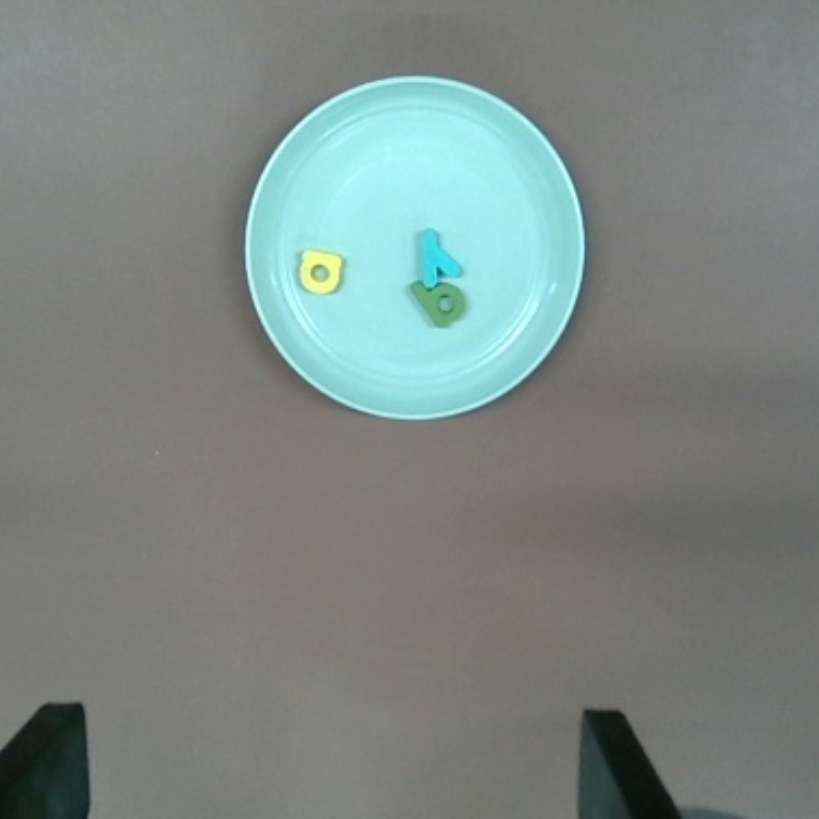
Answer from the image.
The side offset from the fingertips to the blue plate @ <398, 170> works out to 1.5 cm right.
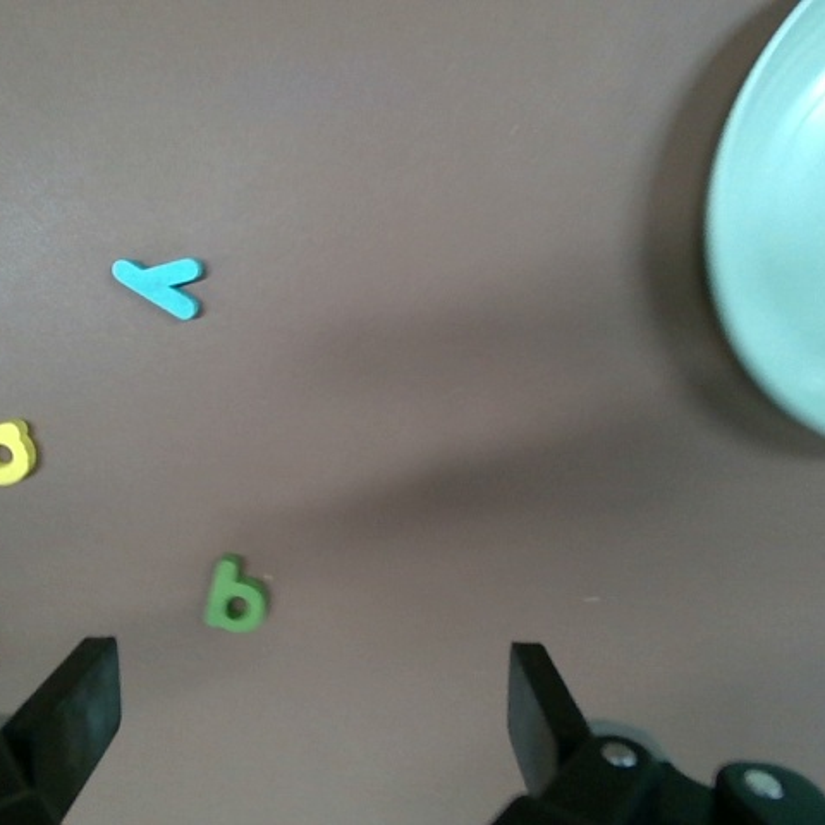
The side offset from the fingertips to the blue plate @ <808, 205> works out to 18.9 cm right.
